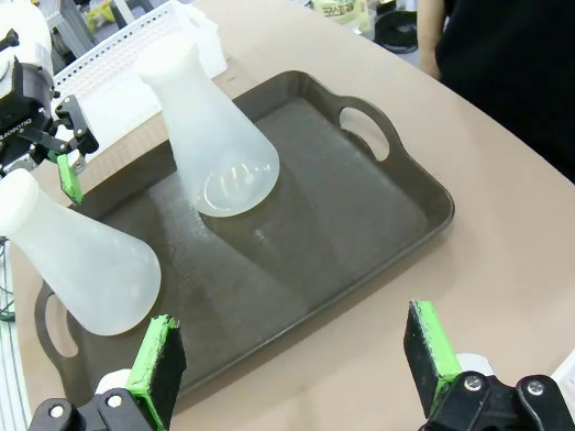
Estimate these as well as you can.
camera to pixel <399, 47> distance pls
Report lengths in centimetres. 184.6 centimetres
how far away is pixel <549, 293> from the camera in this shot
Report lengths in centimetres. 27.6 centimetres
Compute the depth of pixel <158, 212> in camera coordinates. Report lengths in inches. 16.8 inches
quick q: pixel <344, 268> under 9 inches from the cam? No
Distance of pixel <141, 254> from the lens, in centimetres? 34.6 centimetres
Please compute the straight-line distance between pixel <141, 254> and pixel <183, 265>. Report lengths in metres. 0.048 metres
